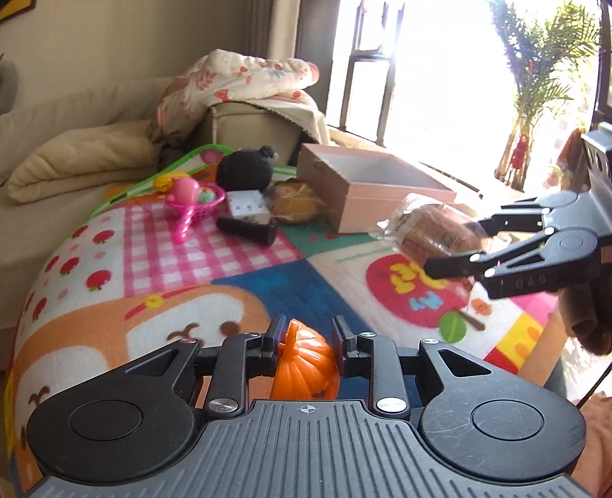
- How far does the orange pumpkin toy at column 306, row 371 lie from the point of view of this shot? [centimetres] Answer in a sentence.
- The distance between the lens and the orange pumpkin toy at column 306, row 371 is 10.4 cm.
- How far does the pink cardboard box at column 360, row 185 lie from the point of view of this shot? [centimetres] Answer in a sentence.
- The distance between the lens and the pink cardboard box at column 360, row 185 is 33.3 cm.
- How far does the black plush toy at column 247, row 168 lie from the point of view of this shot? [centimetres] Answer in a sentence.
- The distance between the lens and the black plush toy at column 247, row 168 is 39.9 cm.
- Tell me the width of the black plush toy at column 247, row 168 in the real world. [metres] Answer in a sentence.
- The physical width of the black plush toy at column 247, row 168 comes out to 0.083 m.
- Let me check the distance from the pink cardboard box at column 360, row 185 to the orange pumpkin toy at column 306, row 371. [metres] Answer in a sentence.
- Measured in 3D, the distance from the pink cardboard box at column 360, row 185 to the orange pumpkin toy at column 306, row 371 is 0.269 m.
